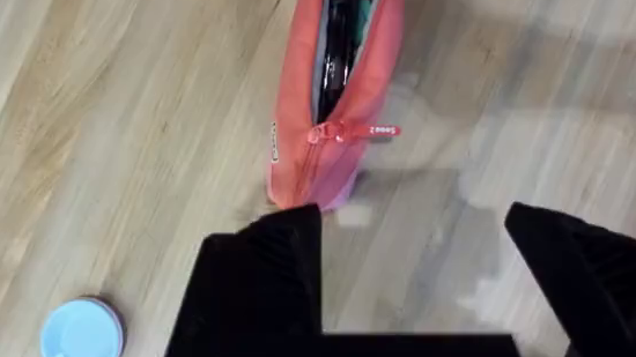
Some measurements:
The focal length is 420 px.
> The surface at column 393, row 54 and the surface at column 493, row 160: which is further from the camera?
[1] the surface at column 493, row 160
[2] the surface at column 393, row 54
1
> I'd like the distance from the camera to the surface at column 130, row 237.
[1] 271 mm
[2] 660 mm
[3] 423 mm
3
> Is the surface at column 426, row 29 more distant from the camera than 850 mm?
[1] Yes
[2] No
2
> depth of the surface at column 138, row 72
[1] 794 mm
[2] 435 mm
2
